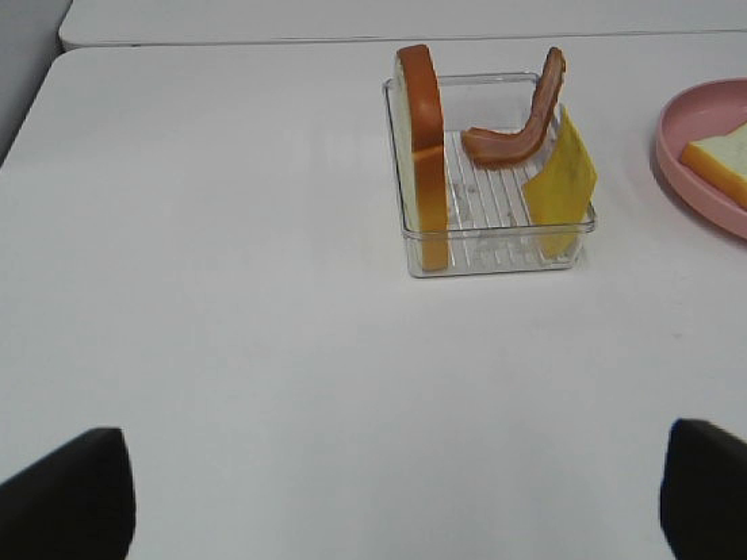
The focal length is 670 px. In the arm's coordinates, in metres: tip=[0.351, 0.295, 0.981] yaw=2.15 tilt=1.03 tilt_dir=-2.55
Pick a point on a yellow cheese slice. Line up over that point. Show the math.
Yellow cheese slice: pixel (558, 192)
Going straight down, the gripper lands: below the picture
Offset right in the picture ≈ 0.122 m
Offset up in the picture ≈ 0.320 m
Picture right, in the arm's axes = (cos(yaw), sin(yaw)) = (cos(2.15), sin(2.15)) = (-0.547, 0.837)
Picture up, in the arm's axes = (-sin(yaw), cos(yaw)) = (-0.837, -0.547)
Move = offset right * picture right + offset up * picture up = 0.122 * (-0.547, 0.837) + 0.320 * (-0.837, -0.547) = (-0.335, -0.073) m
Target = tip + move = (0.351, 0.295) + (-0.335, -0.073) = (0.016, 0.222) m
Distance to move = sqrt((-0.335)^2 + (-0.073)^2) = 0.343 m
Lined up already (within 0.02 m)? 0.343 >= 0.02, so no
